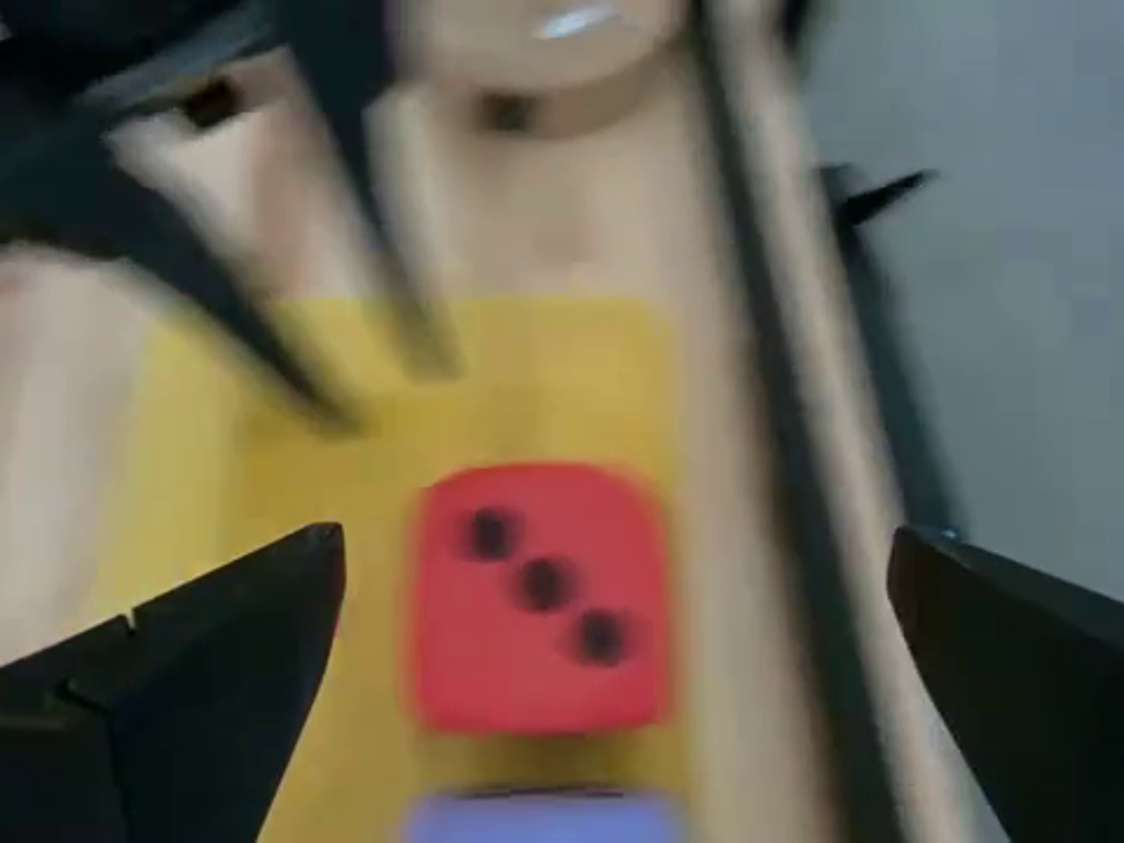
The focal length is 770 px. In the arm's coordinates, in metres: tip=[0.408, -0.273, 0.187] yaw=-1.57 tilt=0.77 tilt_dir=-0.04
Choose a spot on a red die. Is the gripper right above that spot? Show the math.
Red die: pixel (539, 595)
Where the gripper would land: (573, 650)
Offset right in the image ≈ -0.010 m
Offset up in the image ≈ 0.014 m
Image right, in the arm's axes = (cos(yaw), sin(yaw)) = (cos(-1.57), sin(-1.57)) = (0.001, -1.000)
Image up, in the arm's axes = (-sin(yaw), cos(yaw)) = (1.000, 0.001)
Move = offset right * image right + offset up * image up = -0.010 * (0.001, -1.000) + 0.014 * (1.000, 0.001) = (0.014, 0.010) m
Target = tip + move = (0.408, -0.273) + (0.014, 0.010) = (0.422, -0.263) m
Distance to move = sqrt(0.014^2 + 0.010^2) = 0.017 m
Lined up (within 0.02 m)? 0.017 < 0.02, so yes
